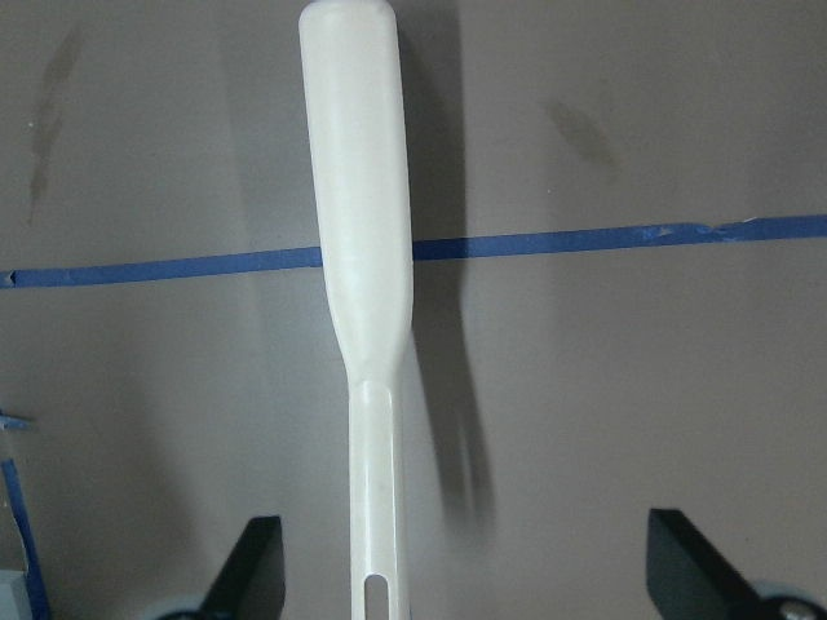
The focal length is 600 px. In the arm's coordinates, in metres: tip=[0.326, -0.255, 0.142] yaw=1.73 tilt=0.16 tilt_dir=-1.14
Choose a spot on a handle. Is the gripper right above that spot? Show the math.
Handle: at (349, 35)
Spot straight below the gripper: (485, 377)
Error right in the picture ≈ -0.048 m
Error up in the picture ≈ 0.150 m
Picture right, in the arm's axes = (cos(yaw), sin(yaw)) = (cos(1.73), sin(1.73)) = (-0.159, 0.987)
Picture up, in the arm's axes = (-sin(yaw), cos(yaw)) = (-0.987, -0.159)
Move = error right × picture right + error up × picture up = -0.048 × (-0.159, 0.987) + 0.150 × (-0.987, -0.159) = (-0.140, -0.071) m
Target = tip + move = (0.326, -0.255) + (-0.140, -0.071) = (0.186, -0.326) m
Length of the move = √((-0.140)² + (-0.071)²) = 0.157 m
Lined up (within 0.02 m)? 0.157 ≥ 0.02, so no
